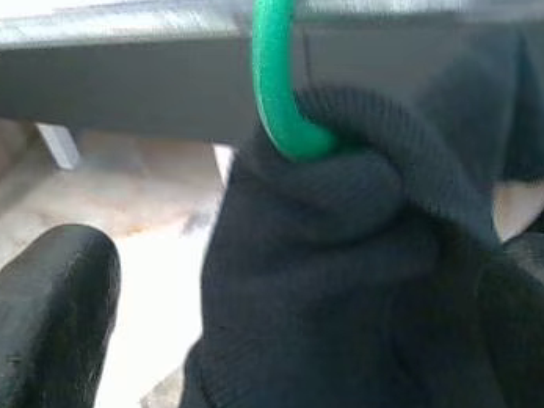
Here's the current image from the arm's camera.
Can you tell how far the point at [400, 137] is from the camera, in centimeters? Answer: About 9.5 cm.
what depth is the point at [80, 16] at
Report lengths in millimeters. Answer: I'd say 126 mm.
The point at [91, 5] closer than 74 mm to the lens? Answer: no
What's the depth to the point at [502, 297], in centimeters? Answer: Approximately 9.0 cm.
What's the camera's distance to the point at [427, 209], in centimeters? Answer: 9.8 cm, roughly.
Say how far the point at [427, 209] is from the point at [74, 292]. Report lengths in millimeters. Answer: roughly 54 mm
